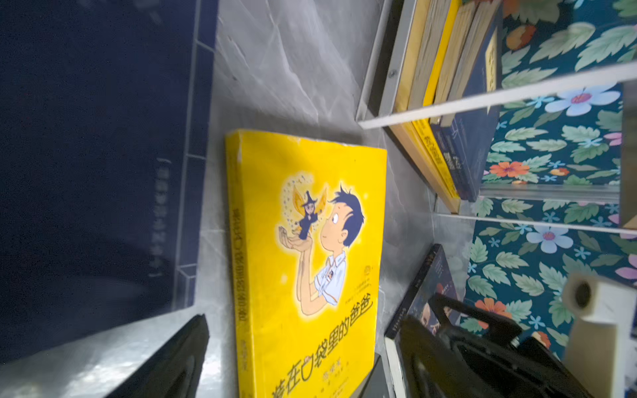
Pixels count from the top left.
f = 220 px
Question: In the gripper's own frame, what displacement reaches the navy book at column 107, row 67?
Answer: Left by 7.1 centimeters, up by 9.3 centimeters and forward by 3.3 centimeters

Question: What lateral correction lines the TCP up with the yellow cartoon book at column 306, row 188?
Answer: Right by 0.2 centimeters

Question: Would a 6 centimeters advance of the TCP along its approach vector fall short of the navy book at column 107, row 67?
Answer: No

